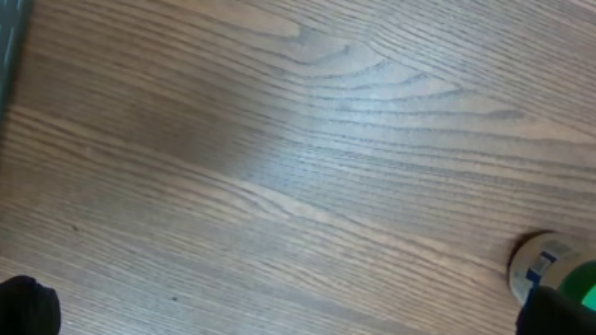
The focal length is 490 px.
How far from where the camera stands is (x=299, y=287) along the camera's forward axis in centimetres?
39.1

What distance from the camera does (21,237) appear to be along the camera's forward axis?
35.8 centimetres

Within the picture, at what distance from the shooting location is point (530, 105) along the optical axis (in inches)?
15.17

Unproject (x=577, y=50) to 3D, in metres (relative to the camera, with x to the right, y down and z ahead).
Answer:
(0.217, -0.091, 0.382)

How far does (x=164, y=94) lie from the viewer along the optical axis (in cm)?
35.2

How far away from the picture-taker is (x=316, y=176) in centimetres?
37.6

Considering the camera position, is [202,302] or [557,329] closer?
[557,329]

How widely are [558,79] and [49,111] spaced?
0.385m

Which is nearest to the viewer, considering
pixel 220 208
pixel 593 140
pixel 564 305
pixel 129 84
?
pixel 564 305

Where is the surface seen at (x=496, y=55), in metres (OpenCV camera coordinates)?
(0.152, -0.086, 0.375)

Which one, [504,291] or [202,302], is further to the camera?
[504,291]

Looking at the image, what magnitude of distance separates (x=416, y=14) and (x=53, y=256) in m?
0.324

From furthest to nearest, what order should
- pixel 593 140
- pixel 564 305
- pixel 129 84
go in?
pixel 593 140 → pixel 129 84 → pixel 564 305

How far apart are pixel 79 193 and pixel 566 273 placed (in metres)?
0.347

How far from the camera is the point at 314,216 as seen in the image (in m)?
0.381

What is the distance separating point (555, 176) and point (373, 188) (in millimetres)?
148

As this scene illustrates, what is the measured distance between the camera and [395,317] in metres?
0.405

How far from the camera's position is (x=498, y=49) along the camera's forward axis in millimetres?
374

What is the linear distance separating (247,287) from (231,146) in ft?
0.362

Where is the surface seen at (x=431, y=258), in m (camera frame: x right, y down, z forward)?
(0.105, 0.071, 0.399)

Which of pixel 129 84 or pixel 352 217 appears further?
pixel 352 217

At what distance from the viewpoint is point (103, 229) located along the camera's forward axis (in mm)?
365

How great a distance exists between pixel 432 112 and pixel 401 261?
0.119 metres
